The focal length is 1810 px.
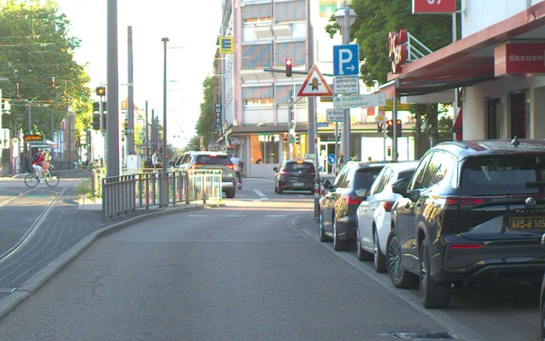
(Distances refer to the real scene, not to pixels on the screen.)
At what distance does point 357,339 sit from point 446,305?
2308 mm

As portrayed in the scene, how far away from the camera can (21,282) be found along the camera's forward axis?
2100cm

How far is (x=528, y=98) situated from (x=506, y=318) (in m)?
21.3

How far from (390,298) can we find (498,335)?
454 cm

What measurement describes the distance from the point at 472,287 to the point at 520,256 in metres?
0.97

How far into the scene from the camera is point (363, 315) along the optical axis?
17.7m

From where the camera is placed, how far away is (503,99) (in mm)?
40968

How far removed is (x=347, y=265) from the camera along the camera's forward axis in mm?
25755

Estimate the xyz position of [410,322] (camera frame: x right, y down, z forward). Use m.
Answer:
(1.28, 1.41, 16.91)

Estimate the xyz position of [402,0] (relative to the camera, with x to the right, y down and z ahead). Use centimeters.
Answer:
(466, -607, 6510)

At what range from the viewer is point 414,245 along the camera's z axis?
20.5 m

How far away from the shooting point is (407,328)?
16.4 meters

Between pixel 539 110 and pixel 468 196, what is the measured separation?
20965mm

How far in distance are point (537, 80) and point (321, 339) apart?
21642mm

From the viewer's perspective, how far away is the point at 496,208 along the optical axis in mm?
16930

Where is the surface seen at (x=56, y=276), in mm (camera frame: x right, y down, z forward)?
(-2644, 1292, 22064)

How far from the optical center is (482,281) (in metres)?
17.1

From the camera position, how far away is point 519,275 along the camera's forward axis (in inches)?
673
